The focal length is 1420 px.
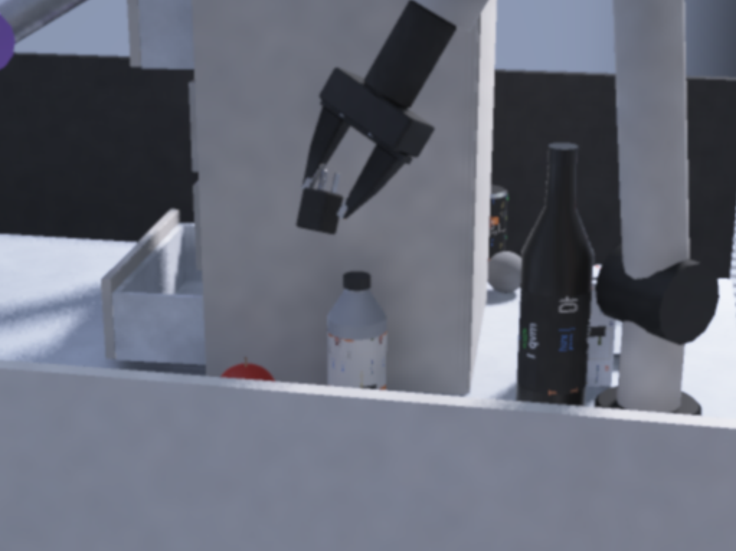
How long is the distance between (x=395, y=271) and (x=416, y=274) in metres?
0.02

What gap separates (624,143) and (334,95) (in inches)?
13.76

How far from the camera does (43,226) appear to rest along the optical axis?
7.952 ft

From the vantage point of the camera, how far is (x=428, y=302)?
1.58m

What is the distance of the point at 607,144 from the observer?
86.23 inches

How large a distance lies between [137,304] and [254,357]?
152mm

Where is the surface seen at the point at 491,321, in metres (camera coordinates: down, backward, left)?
(0.060, -1.845, -0.161)

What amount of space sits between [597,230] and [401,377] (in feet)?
2.38

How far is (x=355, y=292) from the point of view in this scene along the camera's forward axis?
59.80 inches

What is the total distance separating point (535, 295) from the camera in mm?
1483

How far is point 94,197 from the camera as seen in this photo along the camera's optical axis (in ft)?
7.84

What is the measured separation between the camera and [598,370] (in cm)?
162.5

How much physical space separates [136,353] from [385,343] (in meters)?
0.32

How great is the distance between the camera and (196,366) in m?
1.69

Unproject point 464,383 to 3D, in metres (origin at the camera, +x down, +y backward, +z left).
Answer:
(0.122, -1.605, -0.109)

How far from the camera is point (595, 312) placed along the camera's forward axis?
160.2 centimetres

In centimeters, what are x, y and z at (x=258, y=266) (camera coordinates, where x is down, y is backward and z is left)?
(-1.0, -159.5, 12.3)
